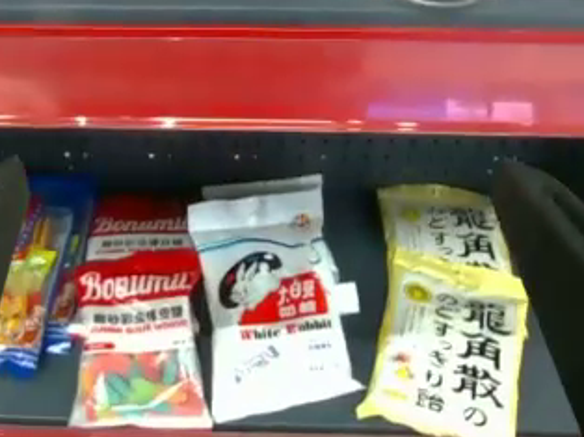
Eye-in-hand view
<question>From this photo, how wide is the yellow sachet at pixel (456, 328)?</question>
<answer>Roughly 12.3 cm</answer>
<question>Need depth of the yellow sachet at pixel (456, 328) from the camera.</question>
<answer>Roughly 57.7 cm</answer>
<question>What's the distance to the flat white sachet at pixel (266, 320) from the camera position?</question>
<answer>Roughly 57.0 cm</answer>
